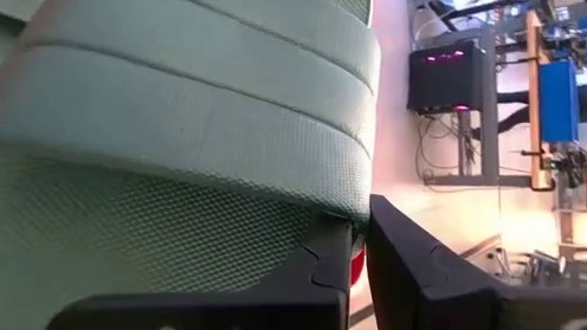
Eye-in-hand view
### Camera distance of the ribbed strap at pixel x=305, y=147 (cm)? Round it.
about 10 cm

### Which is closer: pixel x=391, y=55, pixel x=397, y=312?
pixel x=397, y=312

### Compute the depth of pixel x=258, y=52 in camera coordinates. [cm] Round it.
about 10 cm

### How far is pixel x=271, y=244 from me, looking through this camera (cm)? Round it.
about 10 cm

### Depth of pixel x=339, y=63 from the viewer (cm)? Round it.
about 11 cm

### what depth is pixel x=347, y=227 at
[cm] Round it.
about 8 cm

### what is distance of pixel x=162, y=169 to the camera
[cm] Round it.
about 9 cm

